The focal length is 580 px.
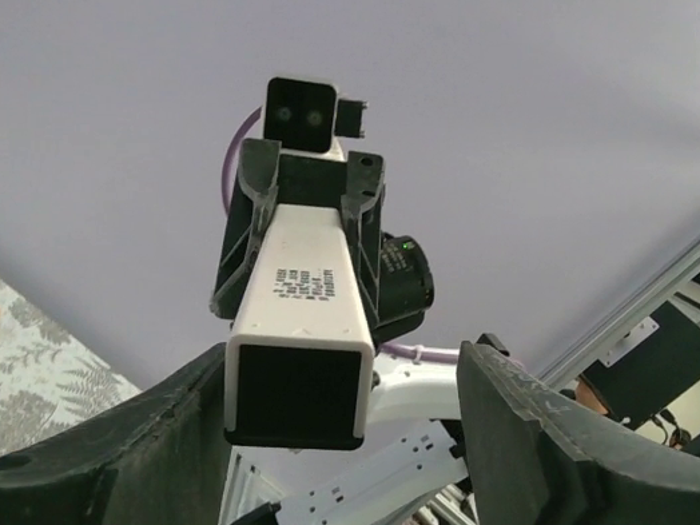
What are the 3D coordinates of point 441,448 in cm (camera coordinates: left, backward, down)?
(-9.2, -56.5, 18.6)

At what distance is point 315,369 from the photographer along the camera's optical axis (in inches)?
4.54

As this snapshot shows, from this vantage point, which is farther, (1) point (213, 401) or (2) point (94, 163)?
(2) point (94, 163)

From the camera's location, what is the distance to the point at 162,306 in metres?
0.846

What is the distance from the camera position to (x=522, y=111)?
0.792m

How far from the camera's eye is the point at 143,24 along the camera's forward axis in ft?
2.457

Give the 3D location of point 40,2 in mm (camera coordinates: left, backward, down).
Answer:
(387, -736, -326)

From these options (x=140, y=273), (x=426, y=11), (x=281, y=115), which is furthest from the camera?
(x=140, y=273)

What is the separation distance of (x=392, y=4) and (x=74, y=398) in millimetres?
646

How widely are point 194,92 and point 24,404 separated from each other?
1.432 feet

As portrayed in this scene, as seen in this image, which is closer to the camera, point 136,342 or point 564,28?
point 564,28

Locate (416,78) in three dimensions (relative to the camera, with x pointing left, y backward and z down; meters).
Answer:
(-0.089, -0.775, -0.246)

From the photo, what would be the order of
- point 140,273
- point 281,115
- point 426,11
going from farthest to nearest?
point 140,273 → point 426,11 → point 281,115

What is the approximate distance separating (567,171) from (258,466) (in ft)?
2.163

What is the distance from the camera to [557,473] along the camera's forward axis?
0.075m

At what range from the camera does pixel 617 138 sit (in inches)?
31.75

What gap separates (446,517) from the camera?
1409 mm

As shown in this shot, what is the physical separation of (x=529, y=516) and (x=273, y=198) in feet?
0.632

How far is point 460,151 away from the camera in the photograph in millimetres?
803

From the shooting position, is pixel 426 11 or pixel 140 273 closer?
pixel 426 11

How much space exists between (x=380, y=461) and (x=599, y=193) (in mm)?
513

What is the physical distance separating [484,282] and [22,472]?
82.7 cm

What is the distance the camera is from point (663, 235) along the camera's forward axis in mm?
851
